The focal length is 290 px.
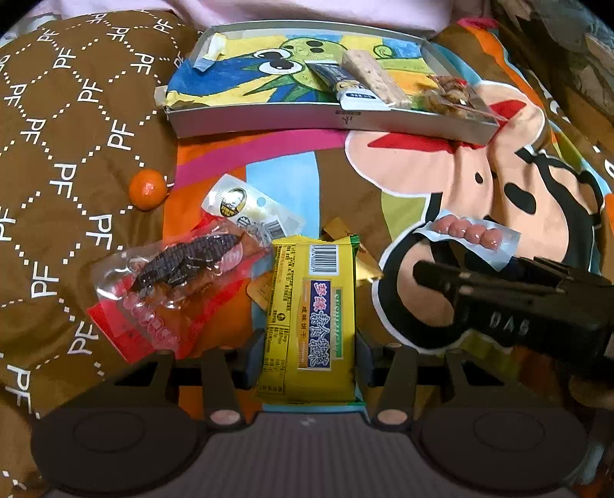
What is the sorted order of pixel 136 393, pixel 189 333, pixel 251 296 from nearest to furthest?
pixel 136 393 < pixel 189 333 < pixel 251 296

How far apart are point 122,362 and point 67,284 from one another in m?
0.096

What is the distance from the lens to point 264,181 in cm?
22.7

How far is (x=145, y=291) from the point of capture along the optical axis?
16.9cm

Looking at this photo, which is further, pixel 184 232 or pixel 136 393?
pixel 184 232

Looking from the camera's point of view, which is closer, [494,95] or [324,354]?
[324,354]

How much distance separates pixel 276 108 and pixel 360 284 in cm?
16.8

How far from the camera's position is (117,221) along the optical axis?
0.668 feet

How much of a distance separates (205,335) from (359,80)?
29.5 cm

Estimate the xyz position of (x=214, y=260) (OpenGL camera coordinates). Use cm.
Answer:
(-6.5, 0.4, -18.8)

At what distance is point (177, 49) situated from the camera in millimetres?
265

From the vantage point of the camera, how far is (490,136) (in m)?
0.259

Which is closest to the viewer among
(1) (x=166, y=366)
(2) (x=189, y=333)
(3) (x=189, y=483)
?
(3) (x=189, y=483)

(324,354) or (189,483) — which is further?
(324,354)

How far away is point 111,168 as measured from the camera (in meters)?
0.208

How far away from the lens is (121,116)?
0.213 metres

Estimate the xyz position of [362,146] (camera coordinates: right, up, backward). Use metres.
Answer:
(0.051, 0.116, -0.255)

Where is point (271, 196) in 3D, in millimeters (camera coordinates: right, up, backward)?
(-31, 56, -225)

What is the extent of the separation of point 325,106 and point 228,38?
0.270 m

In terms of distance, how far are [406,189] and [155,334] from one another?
250 millimetres

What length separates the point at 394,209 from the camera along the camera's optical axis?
25.6cm

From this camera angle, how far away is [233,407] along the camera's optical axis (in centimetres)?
6.4

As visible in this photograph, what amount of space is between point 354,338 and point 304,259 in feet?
0.184
